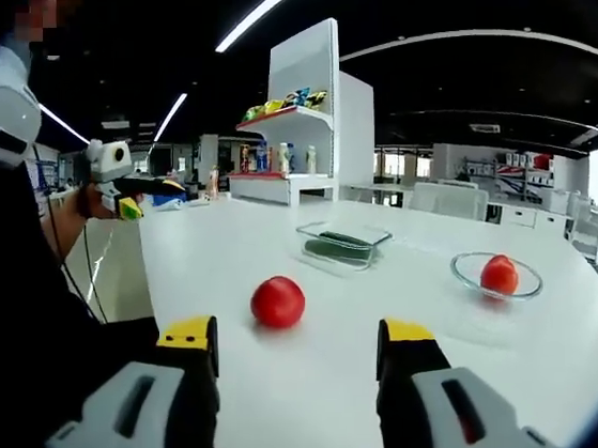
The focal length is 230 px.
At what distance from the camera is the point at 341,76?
2.875 meters

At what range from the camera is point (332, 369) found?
202 millimetres

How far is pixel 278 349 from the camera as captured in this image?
23.3 centimetres

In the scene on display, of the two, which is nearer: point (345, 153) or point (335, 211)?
point (335, 211)

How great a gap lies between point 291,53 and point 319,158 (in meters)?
0.956

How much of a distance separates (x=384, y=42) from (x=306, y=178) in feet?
8.350

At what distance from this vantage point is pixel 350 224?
2.704 ft

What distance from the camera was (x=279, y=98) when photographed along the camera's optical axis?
1619mm

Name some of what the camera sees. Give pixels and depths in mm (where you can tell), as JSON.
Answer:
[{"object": "rectangular glass container", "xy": [343, 244]}, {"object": "loose red tomato", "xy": [278, 302], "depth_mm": 261}, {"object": "round glass bowl", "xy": [496, 277]}, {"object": "white table", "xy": [545, 351]}]

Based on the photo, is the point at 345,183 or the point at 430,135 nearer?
the point at 345,183

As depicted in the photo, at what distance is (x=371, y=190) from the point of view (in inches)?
130.03

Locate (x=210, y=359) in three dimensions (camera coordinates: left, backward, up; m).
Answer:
(0.034, -0.070, -0.052)

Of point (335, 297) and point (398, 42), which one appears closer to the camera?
point (335, 297)

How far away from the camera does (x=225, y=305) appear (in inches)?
12.44

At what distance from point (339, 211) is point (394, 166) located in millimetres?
4899

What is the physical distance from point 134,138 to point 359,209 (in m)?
6.952

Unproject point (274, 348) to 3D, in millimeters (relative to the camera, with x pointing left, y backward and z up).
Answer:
(29, -234, -146)

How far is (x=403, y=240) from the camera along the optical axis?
2.052 ft
